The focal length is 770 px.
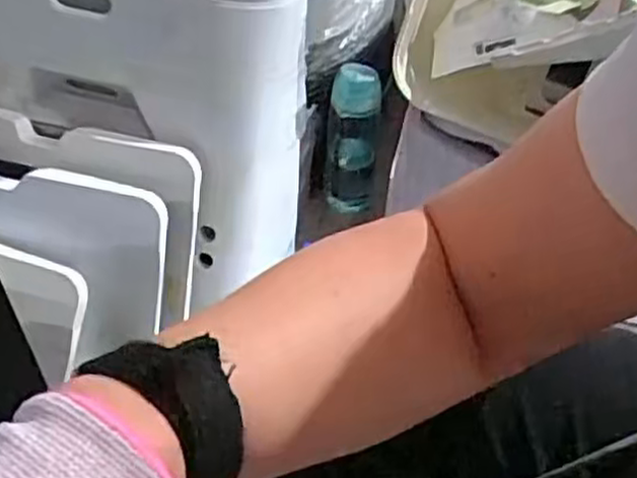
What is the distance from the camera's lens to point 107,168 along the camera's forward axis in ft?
2.842

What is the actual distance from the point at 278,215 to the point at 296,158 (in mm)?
79

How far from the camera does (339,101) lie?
1.041 meters

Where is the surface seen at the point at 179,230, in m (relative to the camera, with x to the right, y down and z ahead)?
(-0.157, -0.009, 0.875)

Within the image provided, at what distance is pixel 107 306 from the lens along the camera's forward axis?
87.3 cm

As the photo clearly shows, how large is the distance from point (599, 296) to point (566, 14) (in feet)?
2.101

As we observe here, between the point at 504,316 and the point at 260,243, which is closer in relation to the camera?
the point at 504,316

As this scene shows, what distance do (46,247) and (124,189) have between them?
116mm

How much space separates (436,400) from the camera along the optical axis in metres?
0.347

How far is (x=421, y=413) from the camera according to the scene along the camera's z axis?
1.120 ft

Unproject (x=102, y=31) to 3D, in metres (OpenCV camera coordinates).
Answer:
(-0.239, -0.230, 0.860)

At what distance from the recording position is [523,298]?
0.361 metres

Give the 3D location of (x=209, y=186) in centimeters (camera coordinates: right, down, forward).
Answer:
(-12.6, -6.1, 89.7)

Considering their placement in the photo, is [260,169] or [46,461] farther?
[260,169]

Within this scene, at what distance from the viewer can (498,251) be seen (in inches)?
13.98

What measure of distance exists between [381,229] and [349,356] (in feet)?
0.277

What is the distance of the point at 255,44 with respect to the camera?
2.864ft

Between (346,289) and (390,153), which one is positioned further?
(390,153)

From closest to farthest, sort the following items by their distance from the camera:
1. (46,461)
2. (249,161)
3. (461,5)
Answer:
(46,461), (249,161), (461,5)

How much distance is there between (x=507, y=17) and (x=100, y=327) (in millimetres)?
600

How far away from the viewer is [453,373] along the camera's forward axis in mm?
351

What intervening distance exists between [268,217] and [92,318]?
244mm

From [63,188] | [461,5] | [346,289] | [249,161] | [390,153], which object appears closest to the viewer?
[346,289]
